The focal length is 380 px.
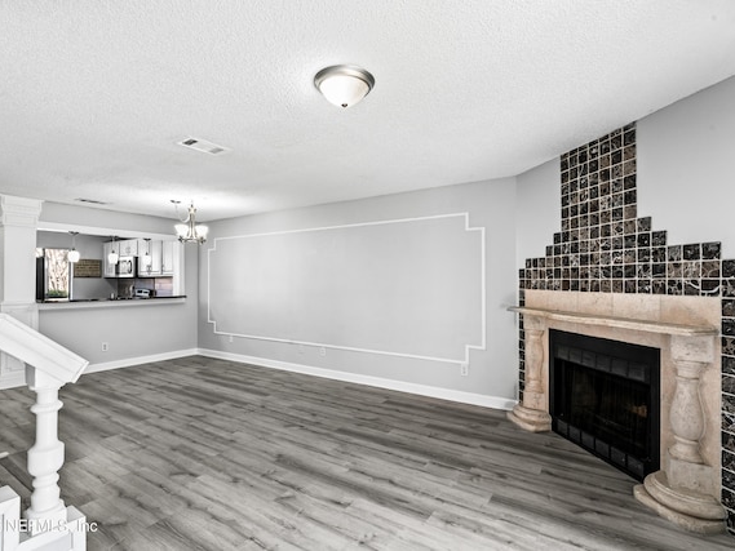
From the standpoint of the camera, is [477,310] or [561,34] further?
[477,310]

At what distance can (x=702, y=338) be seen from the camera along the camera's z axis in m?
2.14

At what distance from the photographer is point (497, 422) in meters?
3.64

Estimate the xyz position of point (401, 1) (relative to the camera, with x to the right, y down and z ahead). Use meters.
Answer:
(0.13, -1.09, 1.50)

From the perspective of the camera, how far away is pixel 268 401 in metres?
4.28

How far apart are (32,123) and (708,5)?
3.88 metres

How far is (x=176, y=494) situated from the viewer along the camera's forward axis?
2416 millimetres

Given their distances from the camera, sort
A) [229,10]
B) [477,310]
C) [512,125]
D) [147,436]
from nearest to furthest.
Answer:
1. [229,10]
2. [512,125]
3. [147,436]
4. [477,310]

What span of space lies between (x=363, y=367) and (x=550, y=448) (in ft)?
8.15

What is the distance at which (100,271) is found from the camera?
898cm

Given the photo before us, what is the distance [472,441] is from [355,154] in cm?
268

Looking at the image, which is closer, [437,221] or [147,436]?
[147,436]

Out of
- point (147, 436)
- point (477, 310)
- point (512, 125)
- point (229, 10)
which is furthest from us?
point (477, 310)

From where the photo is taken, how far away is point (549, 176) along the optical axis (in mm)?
3521

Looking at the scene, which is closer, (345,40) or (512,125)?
(345,40)

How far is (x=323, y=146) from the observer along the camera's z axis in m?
3.13

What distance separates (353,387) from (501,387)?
1817mm

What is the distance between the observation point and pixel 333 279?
5294mm

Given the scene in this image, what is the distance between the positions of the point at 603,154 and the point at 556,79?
1140mm

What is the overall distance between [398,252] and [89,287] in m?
8.01

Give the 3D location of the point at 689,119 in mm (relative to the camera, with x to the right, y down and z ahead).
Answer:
(1972, -958, 2312)

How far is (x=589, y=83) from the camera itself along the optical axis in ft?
6.99

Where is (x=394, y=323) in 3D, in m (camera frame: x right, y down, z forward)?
(0.34, 0.60, 4.76)
